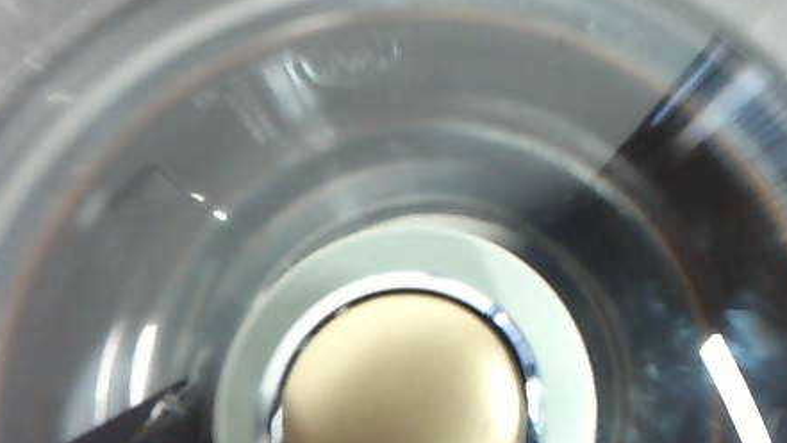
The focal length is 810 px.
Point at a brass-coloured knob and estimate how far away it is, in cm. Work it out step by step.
Location: (402, 399)
Endpoints: (282, 420), (525, 420)
Apparent size = 525 - 282 = 243 px
Real size ≈ 3.8 cm
Distance = focal length × real size / apparent size = 810 × 3.8 / 243 = 12.7 cm
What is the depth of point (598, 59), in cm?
22.5
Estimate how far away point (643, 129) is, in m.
0.243
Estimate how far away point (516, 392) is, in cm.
13.2
